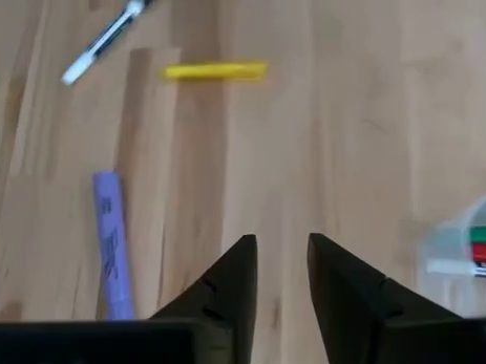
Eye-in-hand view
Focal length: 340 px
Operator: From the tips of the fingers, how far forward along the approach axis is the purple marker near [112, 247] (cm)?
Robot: Still 10.9 centimeters.
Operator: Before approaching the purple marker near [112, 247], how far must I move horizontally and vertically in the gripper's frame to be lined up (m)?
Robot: The gripper should go 0.108 meters left and 0.064 meters down.
